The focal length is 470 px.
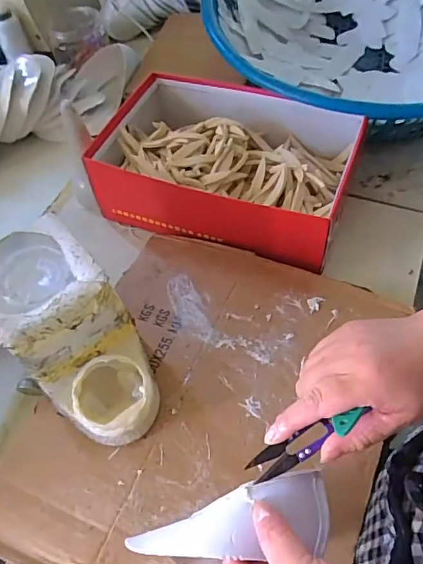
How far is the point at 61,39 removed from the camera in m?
0.868

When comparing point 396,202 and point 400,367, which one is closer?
point 400,367

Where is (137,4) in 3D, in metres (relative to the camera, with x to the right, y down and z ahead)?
(-0.149, -0.567, 0.974)

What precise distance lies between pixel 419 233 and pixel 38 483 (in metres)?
0.550

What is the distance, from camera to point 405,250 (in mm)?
609

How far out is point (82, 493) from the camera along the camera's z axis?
43.8 cm

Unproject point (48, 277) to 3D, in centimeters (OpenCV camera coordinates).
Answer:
(-14.8, -0.4, 42.8)

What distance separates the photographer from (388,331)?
0.322 m

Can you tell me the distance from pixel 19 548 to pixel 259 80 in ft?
1.974

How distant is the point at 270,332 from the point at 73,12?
777 mm

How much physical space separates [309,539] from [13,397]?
0.347 metres

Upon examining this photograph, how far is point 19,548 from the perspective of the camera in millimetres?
421

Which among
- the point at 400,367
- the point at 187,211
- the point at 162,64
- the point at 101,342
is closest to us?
the point at 400,367

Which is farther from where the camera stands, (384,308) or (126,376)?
(384,308)

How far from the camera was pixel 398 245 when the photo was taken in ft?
2.020

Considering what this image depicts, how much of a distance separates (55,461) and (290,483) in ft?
0.831

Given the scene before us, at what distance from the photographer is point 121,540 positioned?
16.19 inches

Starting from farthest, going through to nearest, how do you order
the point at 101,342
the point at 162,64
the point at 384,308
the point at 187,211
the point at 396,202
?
the point at 162,64 > the point at 396,202 > the point at 187,211 > the point at 384,308 > the point at 101,342

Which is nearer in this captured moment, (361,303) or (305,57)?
(361,303)

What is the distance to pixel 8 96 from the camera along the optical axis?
77.2cm

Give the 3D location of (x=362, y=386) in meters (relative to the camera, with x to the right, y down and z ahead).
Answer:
(0.095, 0.066, 0.290)

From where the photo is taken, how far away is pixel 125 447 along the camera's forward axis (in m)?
0.455

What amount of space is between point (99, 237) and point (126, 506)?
0.375m
